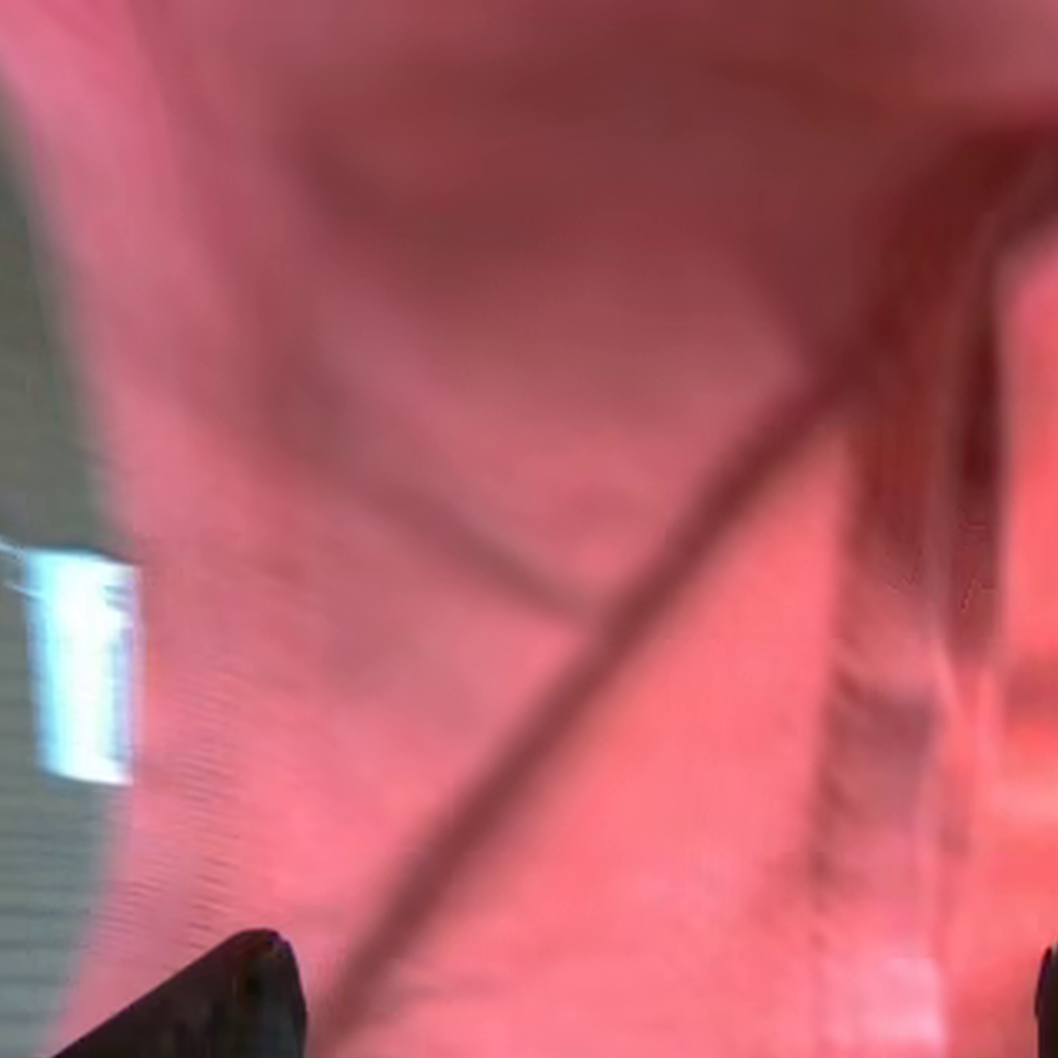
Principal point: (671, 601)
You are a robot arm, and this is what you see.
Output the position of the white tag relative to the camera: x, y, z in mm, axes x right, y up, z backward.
(-80, 2, -144)

